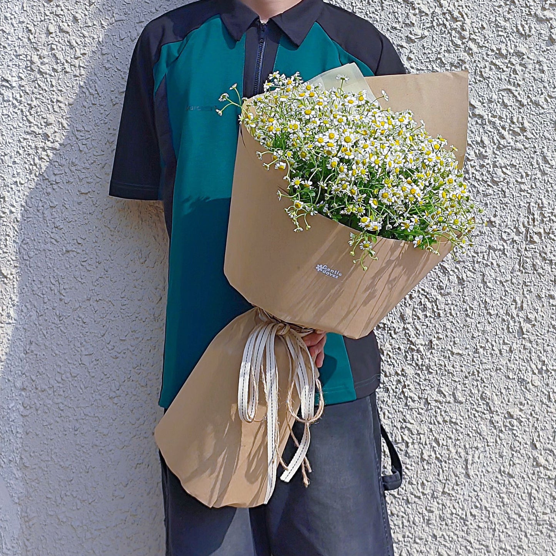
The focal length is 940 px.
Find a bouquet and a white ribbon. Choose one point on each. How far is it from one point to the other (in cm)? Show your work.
Bouquet: pixel (314, 267), depth ≈ 135.4 cm
White ribbon: pixel (269, 381), depth ≈ 145.8 cm
Difference in the image plane ≈ 18.9 cm
Depth difference = 145.8 - 135.4 = 10.4 cm
Straight-line distance = √(difference in the image plane² + depth difference²) = √(18.9² + 10.4²) = 21.6 cm
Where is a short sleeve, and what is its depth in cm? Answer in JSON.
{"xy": [137, 131], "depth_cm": 173.5}
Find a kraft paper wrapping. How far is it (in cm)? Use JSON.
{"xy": [291, 295], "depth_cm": 137.8}
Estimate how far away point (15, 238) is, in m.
1.912
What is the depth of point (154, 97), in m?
1.655
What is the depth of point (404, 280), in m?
1.379
